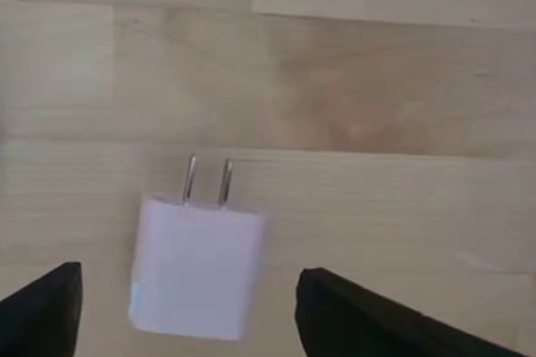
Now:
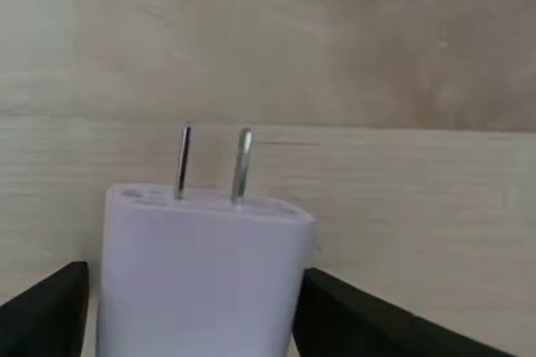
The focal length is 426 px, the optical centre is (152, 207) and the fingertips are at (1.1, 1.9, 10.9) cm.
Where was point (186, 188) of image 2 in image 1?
[191, 196]
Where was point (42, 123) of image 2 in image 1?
[91, 144]
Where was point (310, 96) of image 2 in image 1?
[265, 129]
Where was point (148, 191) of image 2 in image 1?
[167, 196]
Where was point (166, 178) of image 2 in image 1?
[177, 187]
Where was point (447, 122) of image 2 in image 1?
[353, 147]
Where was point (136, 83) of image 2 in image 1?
[153, 118]
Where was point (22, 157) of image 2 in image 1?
[77, 168]
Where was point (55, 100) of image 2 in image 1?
[100, 129]
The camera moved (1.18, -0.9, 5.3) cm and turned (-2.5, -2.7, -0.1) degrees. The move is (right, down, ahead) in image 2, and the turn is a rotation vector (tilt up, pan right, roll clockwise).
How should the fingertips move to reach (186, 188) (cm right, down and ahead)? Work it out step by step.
Match in image 1: (191, 196)
Lens distortion: small, but the point shifts too little to triangulate reliably
Estimated depth: about 10.5 cm
Right of the camera = (x - centre x) * depth / focal length = (186 - 152) * 10.5 / 426 = 0.8 cm
Down from the camera = (y - centre y) * depth / focal length = (188 - 207) * 10.5 / 426 = -0.5 cm
From the fingertips = (right, down, depth) - fingertips = (0.8, -0.5, 10.5) - (1.1, 1.9, 10.9) = (-0.3, -2.4, -0.4) cm
Would closing now pinch that exact spot? no
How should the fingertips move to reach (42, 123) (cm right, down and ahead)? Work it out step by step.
Match in image 1: (91, 144)
Lens distortion: small
With the camera's turn undone = (91, 144) rotated by (2.5, 2.7, 0.1) degrees = (111, 125)
Disparity in x = 111 - 42 = 69 px
Pixels from centre = 111 - 152 = -41 px
Depth = (focal length * move right - pixels from centre * move ahead) / disparity = (426 * 1.18 - (-41) * 5.3) / 69 = (502.68 - (-217.3)) / 69 = 719.98 / 69 = 10.4 cm
Right of the camera = (x - centre x) * depth / focal length = (42 - 152) * 10.4 / 426 = -2.7 cm
Down from the camera = (y - centre y) * depth / focal length = (123 - 207) * 10.4 / 426 = -2.1 cm
From the fingertips = (right, down, depth) - fingertips = (-2.7, -2.1, 10.4) - (1.1, 1.9, 10.9) = (-3.8, -4.0, -0.5) cm
Would closing now pinch that exact spot? no
